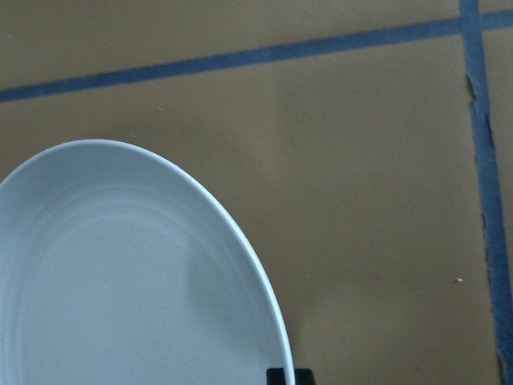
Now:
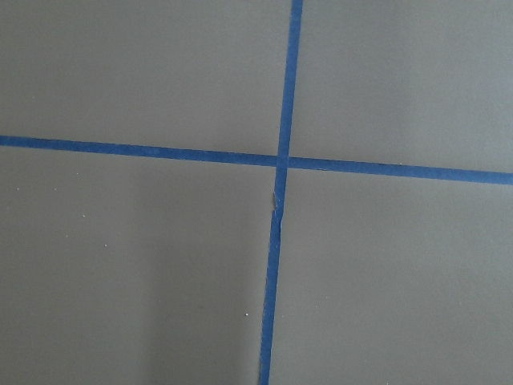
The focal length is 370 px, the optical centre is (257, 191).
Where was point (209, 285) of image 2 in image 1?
[385, 239]
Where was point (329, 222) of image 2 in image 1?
out of view
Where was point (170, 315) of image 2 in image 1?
[328, 297]
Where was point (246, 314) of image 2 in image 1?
[459, 280]
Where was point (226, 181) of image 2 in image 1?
[382, 73]
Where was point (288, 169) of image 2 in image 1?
[484, 33]
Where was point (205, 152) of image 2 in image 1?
[341, 38]
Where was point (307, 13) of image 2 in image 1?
out of view
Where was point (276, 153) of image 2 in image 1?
[457, 13]
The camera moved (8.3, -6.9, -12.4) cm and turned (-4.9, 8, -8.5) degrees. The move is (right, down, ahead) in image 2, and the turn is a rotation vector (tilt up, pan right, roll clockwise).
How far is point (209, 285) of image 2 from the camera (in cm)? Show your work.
In image 1: (385, 239)
Lens distortion: small
Corrected for the turn = (385, 239) rotated by (4.9, -8, 8.5) degrees = (323, 220)
Parallax in x = 323 - 209 = 114 px
Pixels from centre = 323 - 257 = 66 px
Depth = (focal length × move right - pixels from centre × move ahead) / parallax = (370 × 8.3 - 66 × (-12.4)) / 114 = (3071 - (-818.4)) / 114 = 3889.4 / 114 = 34.1 cm
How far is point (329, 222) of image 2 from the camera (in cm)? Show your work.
In image 1: out of view, so can't triangulate
Depth by eye ≈ 33.7 cm
